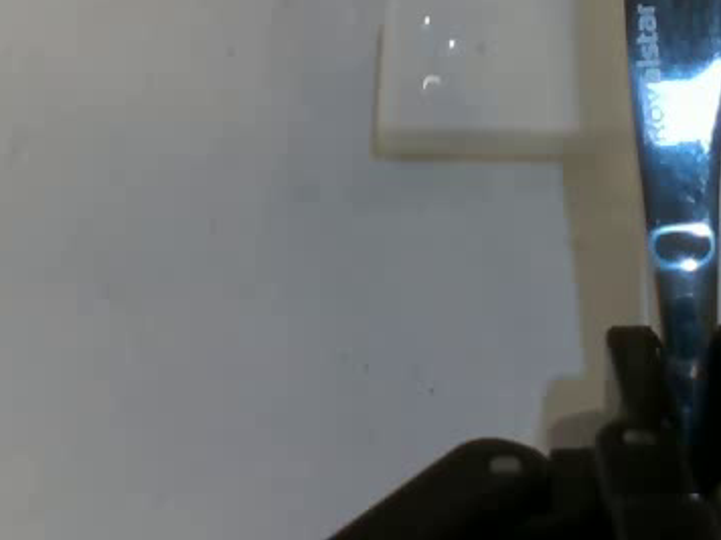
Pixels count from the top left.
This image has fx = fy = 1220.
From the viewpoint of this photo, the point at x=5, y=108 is 278 mm away.
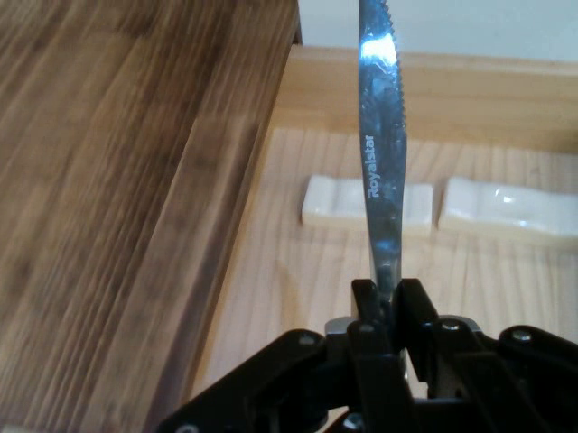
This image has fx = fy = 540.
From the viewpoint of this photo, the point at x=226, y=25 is 445 mm away.
